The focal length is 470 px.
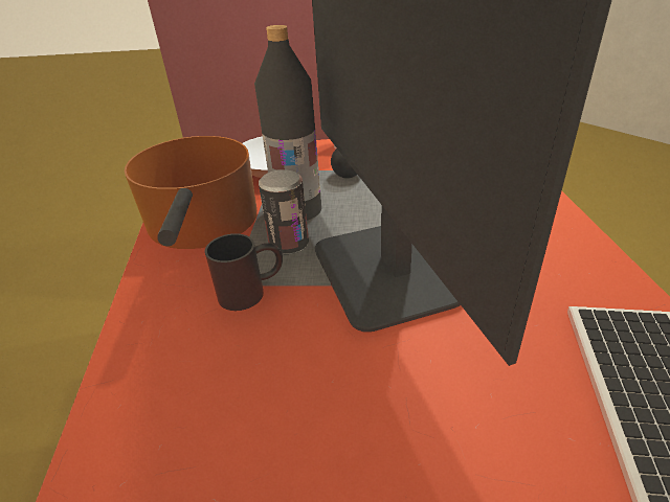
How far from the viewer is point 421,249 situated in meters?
0.55

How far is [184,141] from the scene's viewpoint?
0.89 meters

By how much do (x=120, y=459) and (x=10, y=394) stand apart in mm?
1234

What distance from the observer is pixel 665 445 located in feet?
1.49

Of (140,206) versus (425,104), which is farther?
(140,206)

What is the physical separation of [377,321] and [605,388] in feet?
0.91

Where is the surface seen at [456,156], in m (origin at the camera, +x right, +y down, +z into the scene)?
(0.111, -0.086, 0.423)

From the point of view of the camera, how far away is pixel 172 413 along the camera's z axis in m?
0.55

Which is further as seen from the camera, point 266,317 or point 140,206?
point 140,206

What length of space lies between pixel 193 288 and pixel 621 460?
0.58 metres

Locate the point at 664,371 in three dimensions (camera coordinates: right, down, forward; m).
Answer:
(0.380, 0.140, 0.524)

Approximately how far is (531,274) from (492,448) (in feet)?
0.75

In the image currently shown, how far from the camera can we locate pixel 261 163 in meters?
1.03

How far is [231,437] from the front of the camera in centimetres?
51.6

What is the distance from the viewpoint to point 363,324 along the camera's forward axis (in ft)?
2.04

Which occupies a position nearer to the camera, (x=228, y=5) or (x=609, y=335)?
(x=609, y=335)

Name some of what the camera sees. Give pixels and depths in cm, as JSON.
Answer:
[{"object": "mug", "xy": [239, 273], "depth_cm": 63.6}, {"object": "bottle", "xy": [288, 116], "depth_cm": 73.4}, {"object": "monitor", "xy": [452, 150], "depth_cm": 42.8}, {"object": "keyboard", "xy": [665, 411], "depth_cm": 48.4}]

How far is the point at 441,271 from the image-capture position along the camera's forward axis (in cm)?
51.1
